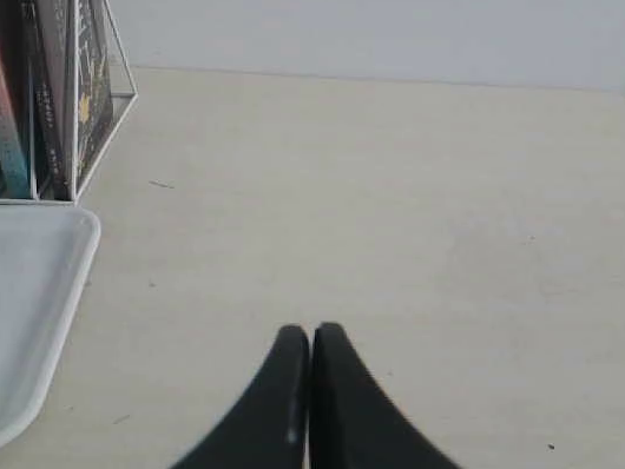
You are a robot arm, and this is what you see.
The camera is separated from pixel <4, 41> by 0.37 meters.
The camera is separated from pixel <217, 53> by 0.65 meters.
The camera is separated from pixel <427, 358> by 0.34 meters.
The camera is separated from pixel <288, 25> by 0.63 meters.
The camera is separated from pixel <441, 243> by 0.43 meters.
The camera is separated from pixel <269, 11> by 0.62 meters.
